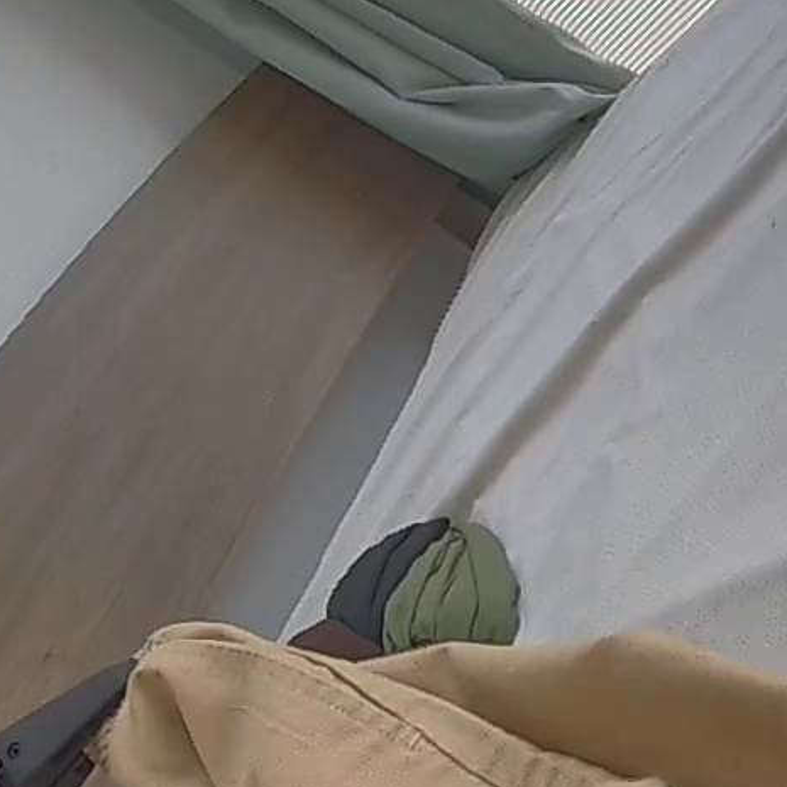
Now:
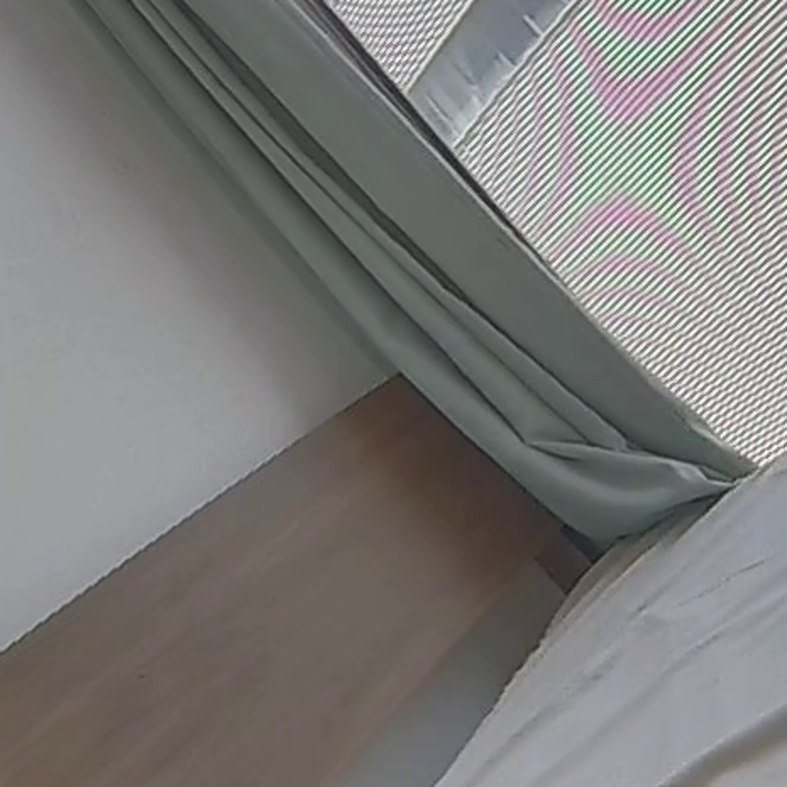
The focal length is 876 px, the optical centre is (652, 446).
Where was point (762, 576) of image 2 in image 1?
[659, 146]
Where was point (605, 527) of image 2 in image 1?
[498, 169]
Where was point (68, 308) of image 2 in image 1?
out of view
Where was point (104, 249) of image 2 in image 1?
out of view
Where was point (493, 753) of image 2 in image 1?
[436, 389]
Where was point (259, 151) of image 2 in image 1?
out of view
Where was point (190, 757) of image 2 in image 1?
[147, 474]
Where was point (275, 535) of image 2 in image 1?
[174, 247]
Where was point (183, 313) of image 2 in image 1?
[28, 63]
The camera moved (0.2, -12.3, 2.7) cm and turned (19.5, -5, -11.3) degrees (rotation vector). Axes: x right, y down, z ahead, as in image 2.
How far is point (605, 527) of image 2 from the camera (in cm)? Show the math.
In image 1: (498, 169)
Lens distortion: too large to triangulate
Depth by eye ≈ 140.3 cm
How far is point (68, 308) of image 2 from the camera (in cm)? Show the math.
In image 1: out of view, so can't triangulate
Depth by eye ≈ 118.6 cm
